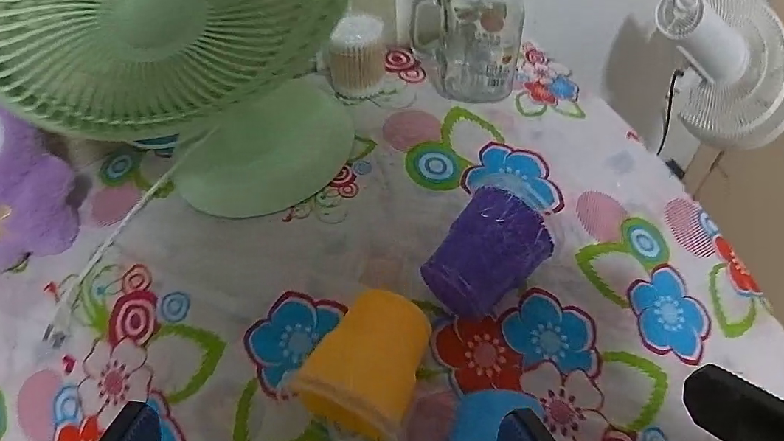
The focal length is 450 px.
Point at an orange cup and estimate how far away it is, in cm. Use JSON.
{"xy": [366, 369], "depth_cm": 23.3}
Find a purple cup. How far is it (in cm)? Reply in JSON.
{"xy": [488, 249], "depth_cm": 26.7}
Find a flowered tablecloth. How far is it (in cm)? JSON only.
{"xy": [654, 238], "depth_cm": 31.5}
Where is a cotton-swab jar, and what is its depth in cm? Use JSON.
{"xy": [357, 57], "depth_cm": 39.2}
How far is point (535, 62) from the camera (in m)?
0.443
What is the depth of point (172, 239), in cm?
37.6
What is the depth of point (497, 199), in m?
0.273
